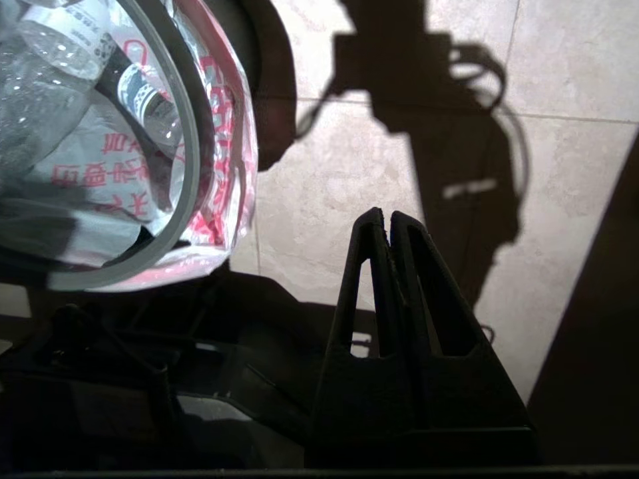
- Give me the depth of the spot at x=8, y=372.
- 0.464 metres
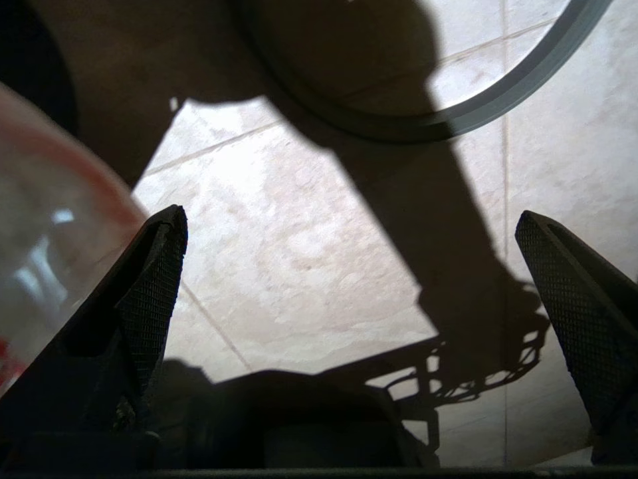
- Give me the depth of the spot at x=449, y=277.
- 0.458 metres
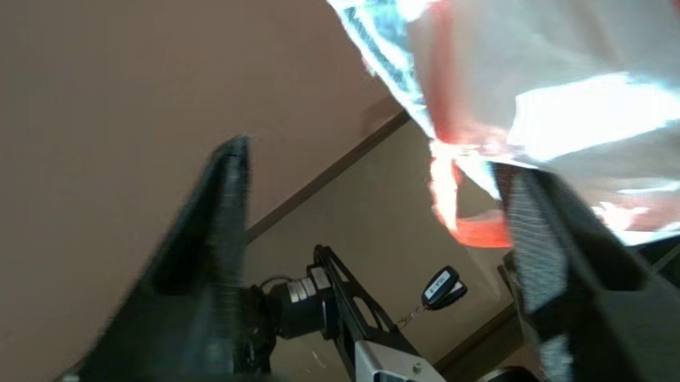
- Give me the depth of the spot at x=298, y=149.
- 0.823 metres
